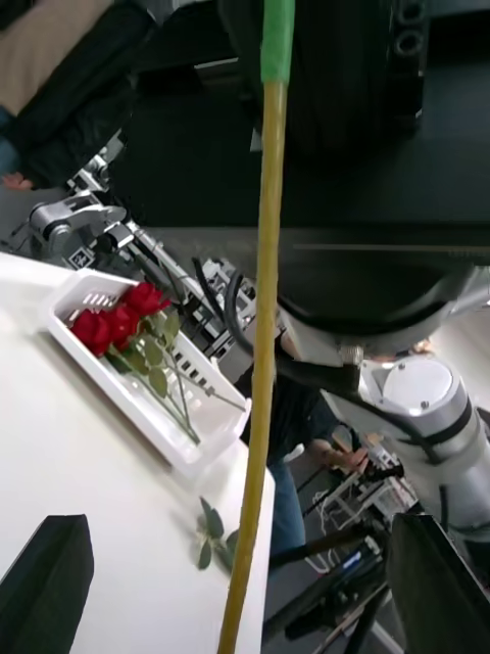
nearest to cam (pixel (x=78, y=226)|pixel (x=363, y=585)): pixel (x=363, y=585)
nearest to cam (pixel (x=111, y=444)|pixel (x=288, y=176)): pixel (x=288, y=176)
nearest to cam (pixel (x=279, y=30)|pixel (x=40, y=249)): pixel (x=279, y=30)
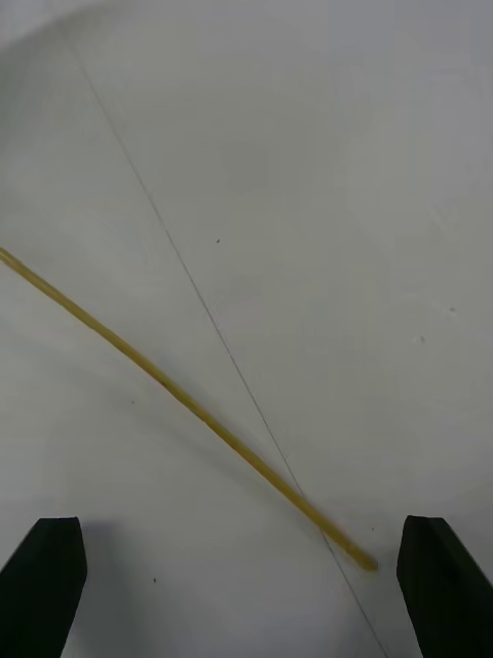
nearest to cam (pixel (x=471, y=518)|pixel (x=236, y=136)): pixel (x=471, y=518)
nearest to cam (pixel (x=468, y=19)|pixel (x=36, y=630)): pixel (x=36, y=630)
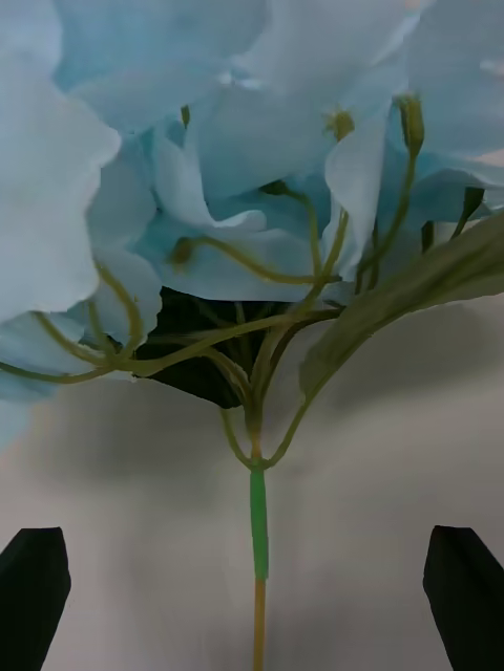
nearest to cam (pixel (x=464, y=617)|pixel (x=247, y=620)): pixel (x=464, y=617)
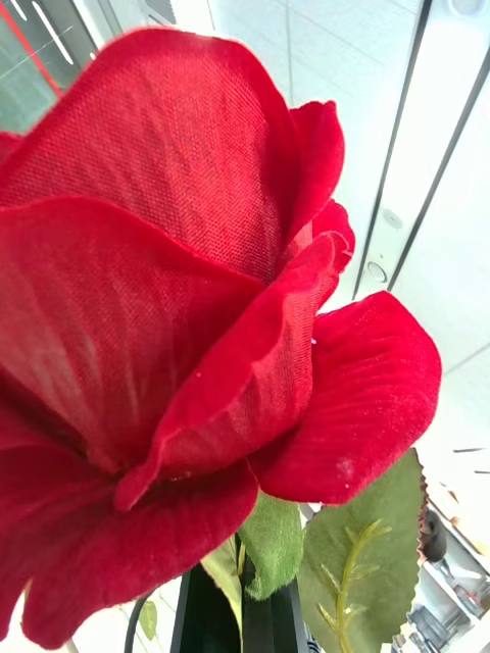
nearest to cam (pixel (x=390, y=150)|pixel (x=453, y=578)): pixel (x=390, y=150)
